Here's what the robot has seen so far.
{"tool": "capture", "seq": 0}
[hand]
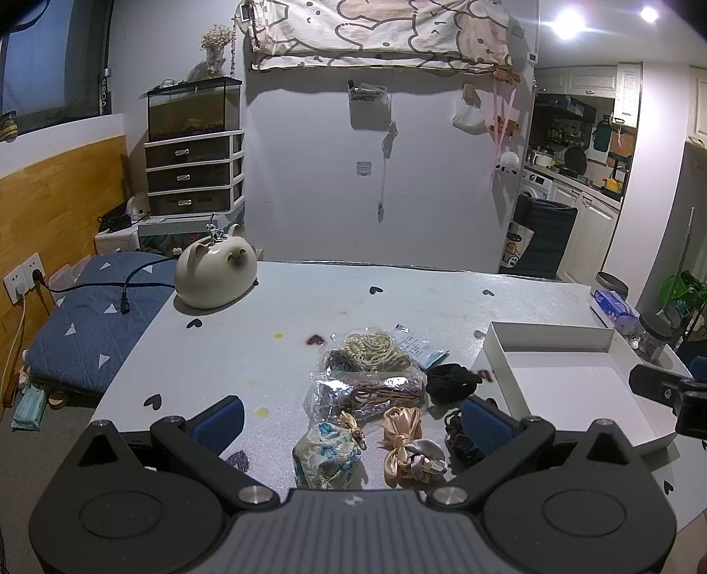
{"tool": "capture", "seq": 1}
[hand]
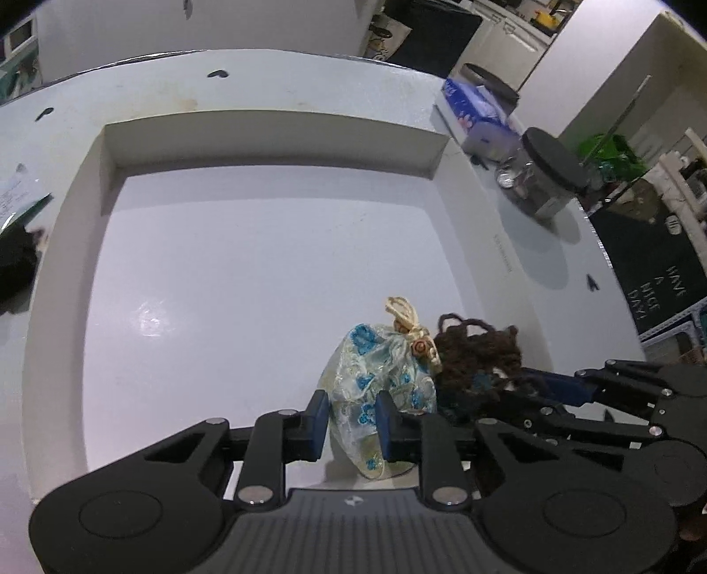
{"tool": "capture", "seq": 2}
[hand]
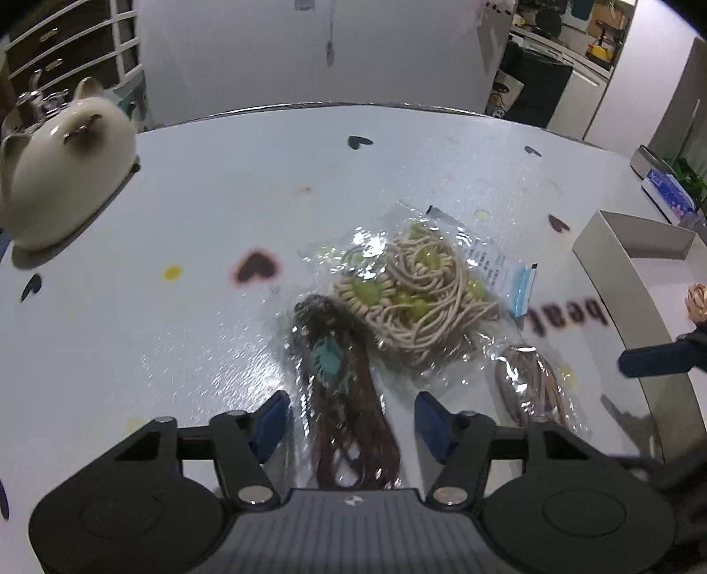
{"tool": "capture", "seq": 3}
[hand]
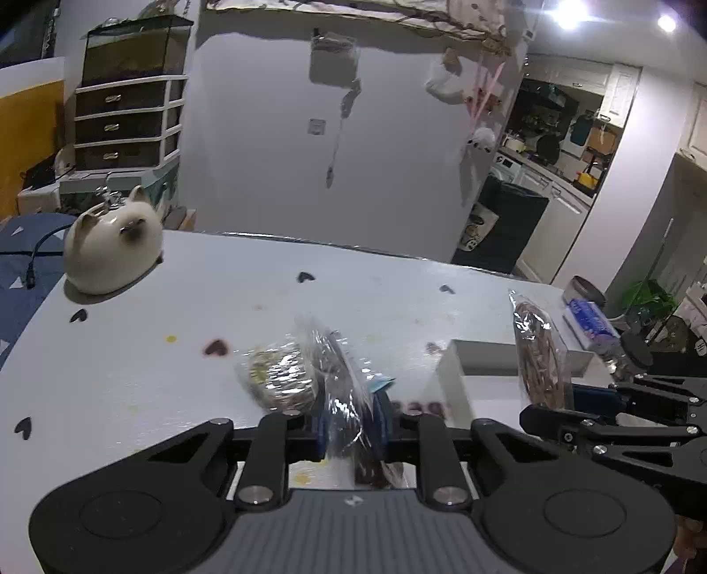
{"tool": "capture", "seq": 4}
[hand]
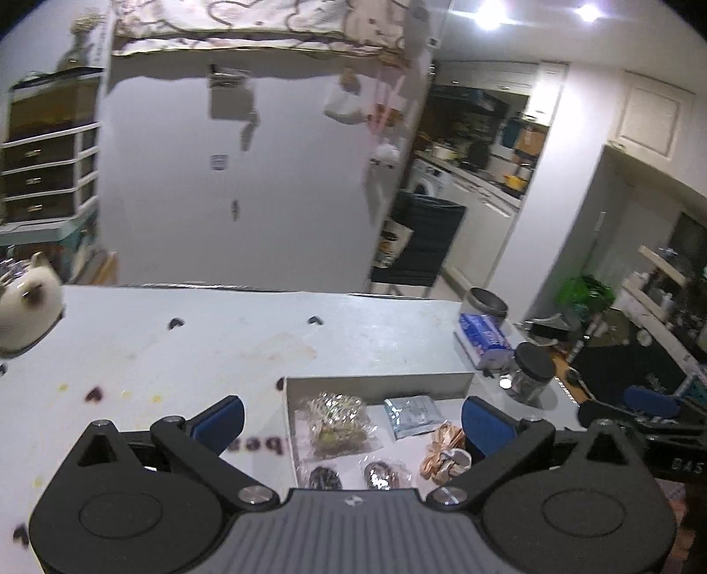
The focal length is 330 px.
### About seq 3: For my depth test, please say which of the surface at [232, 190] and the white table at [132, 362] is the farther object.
The surface at [232, 190].

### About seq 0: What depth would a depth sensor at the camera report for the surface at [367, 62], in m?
About 0.899 metres.

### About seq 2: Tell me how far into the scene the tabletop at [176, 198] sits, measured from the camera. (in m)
About 0.247 metres.

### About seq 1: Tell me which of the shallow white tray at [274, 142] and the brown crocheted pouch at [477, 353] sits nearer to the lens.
The brown crocheted pouch.

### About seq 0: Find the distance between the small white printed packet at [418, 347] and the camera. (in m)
About 0.510 metres.

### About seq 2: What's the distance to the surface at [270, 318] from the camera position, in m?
About 0.192 metres.

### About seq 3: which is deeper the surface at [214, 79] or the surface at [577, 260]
The surface at [577, 260].

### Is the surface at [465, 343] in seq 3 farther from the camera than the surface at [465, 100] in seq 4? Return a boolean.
False

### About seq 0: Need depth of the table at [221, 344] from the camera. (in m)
About 0.494 metres.

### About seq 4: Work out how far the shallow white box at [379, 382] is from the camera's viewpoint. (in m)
About 0.471 metres.

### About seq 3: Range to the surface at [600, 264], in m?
About 1.542 metres.

